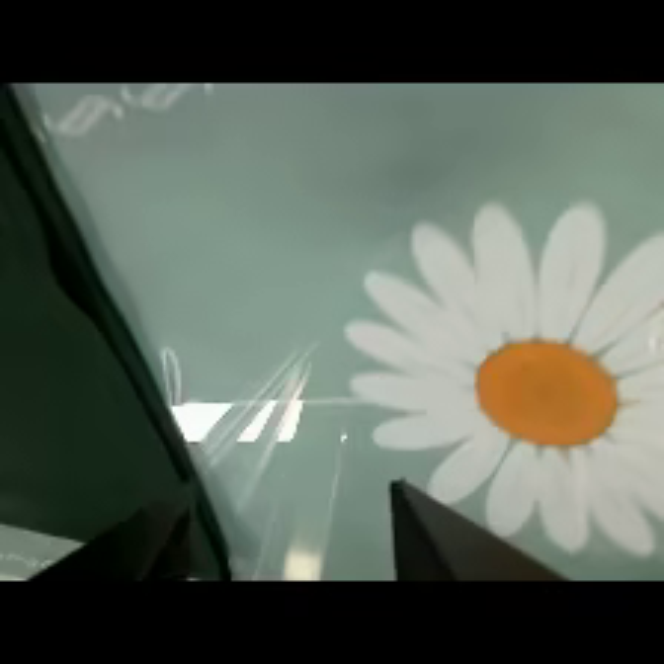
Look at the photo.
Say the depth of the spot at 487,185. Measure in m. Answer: 0.191 m
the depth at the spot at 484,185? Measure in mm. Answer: 191 mm
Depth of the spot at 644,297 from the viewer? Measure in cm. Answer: 18.9 cm
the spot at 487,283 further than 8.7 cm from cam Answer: Yes
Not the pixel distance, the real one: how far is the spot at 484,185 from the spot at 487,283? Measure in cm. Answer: 3.0 cm
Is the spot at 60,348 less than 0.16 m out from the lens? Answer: No
